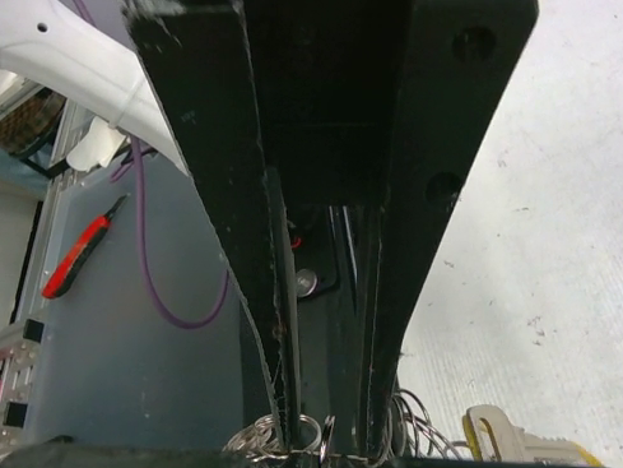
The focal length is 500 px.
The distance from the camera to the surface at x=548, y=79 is 45.0 centimetres.
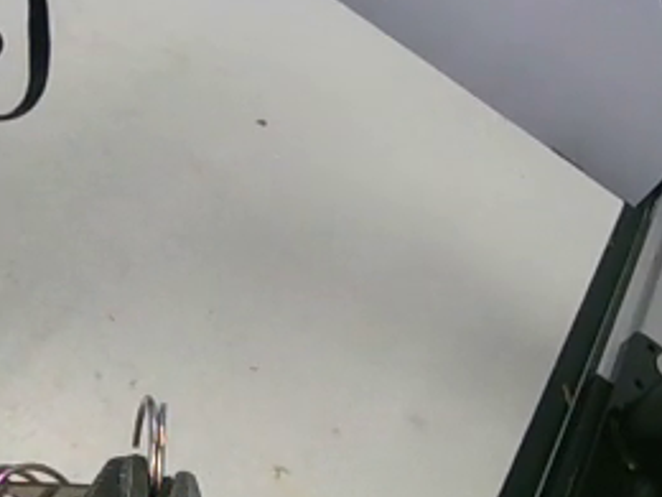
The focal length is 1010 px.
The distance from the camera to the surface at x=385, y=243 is 65.1 centimetres.
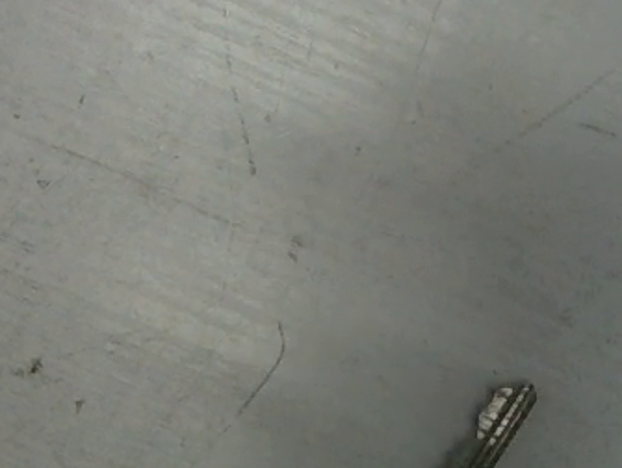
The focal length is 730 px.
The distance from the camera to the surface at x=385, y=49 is 11.8 centimetres.
